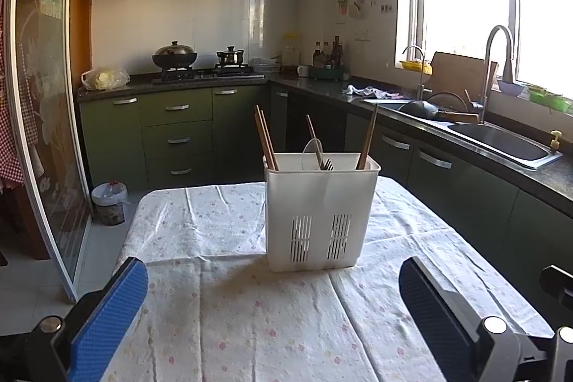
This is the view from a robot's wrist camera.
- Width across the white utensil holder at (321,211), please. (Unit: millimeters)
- I'd put it at 138 millimeters.
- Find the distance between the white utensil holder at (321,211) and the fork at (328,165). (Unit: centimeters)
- Around 6.0 centimeters.
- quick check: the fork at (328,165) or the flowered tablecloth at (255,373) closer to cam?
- Pretty sure it's the flowered tablecloth.
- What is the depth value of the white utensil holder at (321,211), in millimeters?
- 383 millimeters or so.
